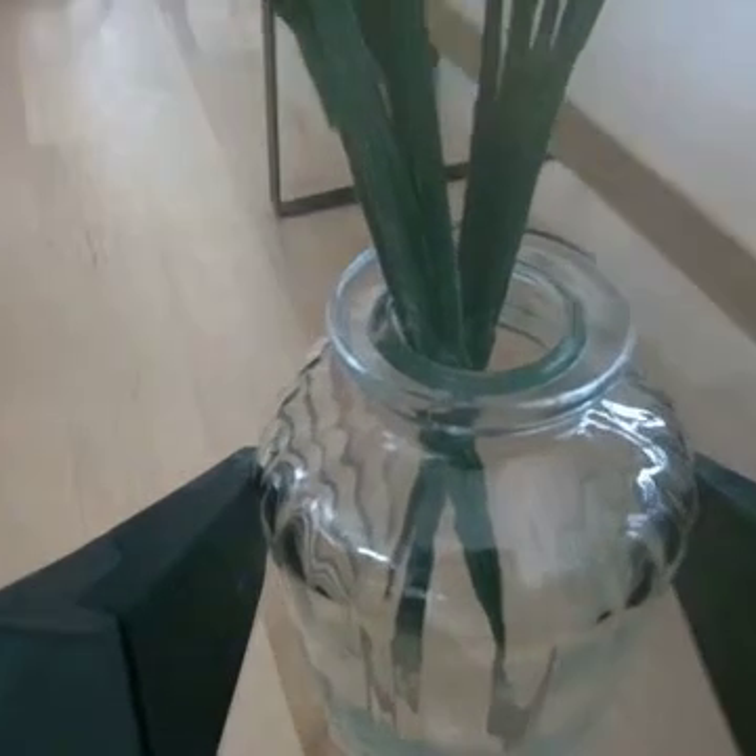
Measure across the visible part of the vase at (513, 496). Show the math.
Real size ~ 5.8 cm
Edge pixels: (263, 517), (692, 482)
Size in pixels = sqrt((692 - 263)**2 + (517 - 482)**2) = 430 px
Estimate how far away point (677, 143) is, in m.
0.124
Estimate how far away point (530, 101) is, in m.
0.076
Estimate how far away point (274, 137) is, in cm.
37.5
